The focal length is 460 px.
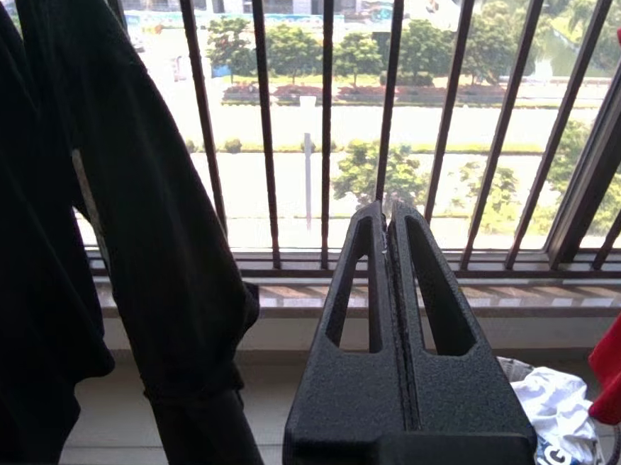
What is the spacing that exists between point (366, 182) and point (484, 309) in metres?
0.486

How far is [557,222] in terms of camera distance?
122.8 centimetres

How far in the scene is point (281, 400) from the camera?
1.277 m

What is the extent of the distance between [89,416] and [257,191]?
74.3 cm

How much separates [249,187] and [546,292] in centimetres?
87.1

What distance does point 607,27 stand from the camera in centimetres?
88.0

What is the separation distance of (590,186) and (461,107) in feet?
1.358

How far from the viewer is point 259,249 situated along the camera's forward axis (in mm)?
1335

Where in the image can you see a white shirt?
(558,414)

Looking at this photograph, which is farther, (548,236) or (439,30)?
(548,236)

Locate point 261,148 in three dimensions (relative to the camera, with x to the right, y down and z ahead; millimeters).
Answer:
(-116, -200, 1112)

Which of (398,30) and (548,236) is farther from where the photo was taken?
(548,236)

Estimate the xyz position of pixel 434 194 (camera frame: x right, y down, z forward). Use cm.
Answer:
(31.2, -9.7, 114.9)

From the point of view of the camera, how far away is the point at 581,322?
1.288 metres

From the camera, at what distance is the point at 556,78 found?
37.36 inches

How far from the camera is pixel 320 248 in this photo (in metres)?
1.315

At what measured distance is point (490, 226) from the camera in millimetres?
1225
